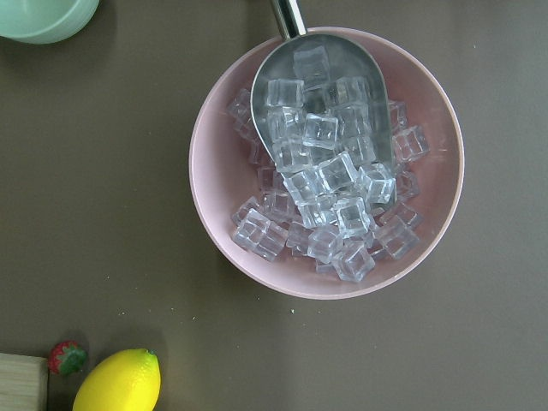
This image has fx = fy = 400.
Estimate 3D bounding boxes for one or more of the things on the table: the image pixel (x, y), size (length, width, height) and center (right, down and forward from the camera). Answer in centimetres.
red strawberry: [67, 357], [2.9, 2.7, 2.8], [-20.0, 14.8, 39.1] cm

